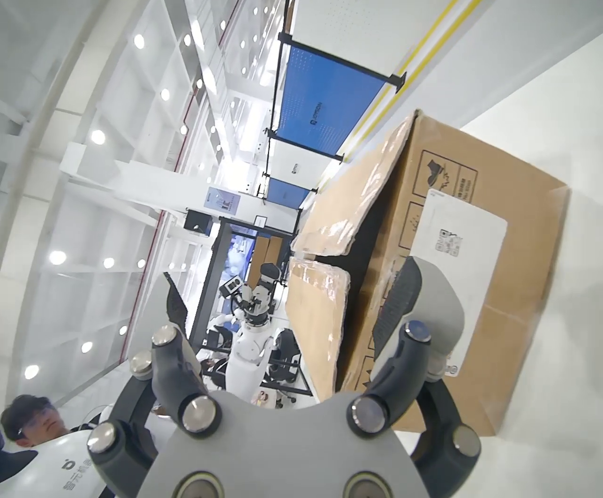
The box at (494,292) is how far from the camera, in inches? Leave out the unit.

6.9

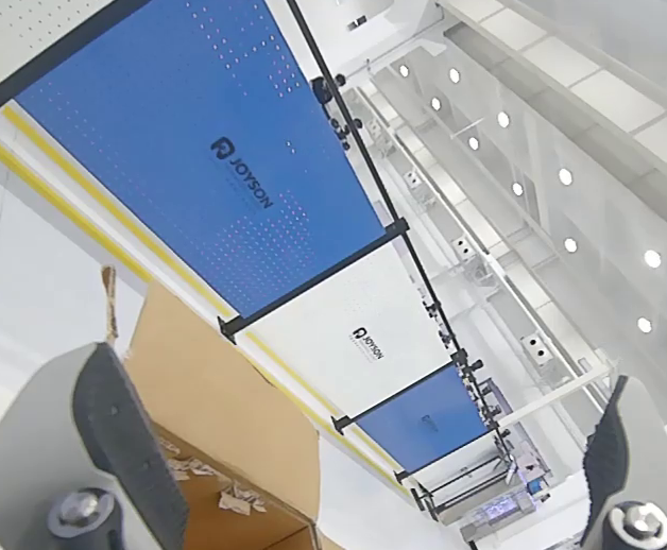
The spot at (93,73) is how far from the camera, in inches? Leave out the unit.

76.3

